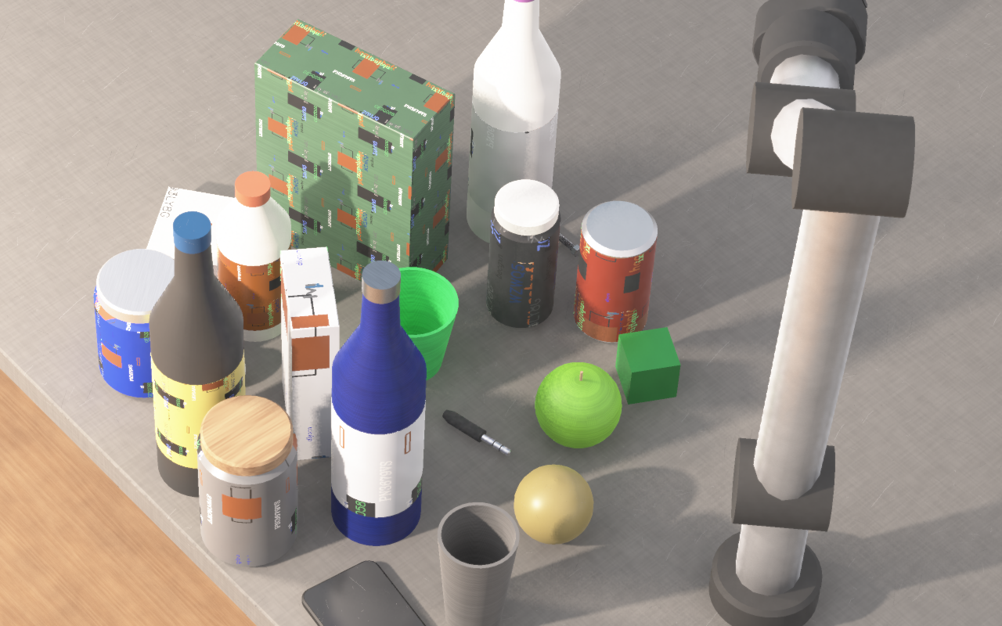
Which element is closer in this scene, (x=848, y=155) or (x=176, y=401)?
(x=848, y=155)

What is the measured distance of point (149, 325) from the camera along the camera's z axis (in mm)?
2583

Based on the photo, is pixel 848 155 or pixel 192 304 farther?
pixel 192 304

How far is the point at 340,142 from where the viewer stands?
275.2cm

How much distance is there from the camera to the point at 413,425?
8.461 feet

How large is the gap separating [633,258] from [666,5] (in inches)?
17.77

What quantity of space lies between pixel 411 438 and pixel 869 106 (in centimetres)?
68.7

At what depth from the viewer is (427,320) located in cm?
281.3

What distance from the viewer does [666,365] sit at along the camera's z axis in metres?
2.766

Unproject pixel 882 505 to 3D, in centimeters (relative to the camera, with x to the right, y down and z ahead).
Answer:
(32.6, 16.4, 273.2)

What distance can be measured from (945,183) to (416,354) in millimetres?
664

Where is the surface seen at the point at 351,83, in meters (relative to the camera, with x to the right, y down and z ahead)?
(-0.128, -0.196, 2.734)

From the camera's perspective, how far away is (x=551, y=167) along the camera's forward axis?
286.0 centimetres

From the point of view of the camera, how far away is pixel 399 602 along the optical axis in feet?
8.644

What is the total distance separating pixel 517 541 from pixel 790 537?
21.9 cm

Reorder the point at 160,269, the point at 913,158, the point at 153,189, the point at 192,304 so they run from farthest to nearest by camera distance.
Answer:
the point at 153,189 > the point at 160,269 > the point at 192,304 > the point at 913,158

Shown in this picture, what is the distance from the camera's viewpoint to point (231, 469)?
2562mm
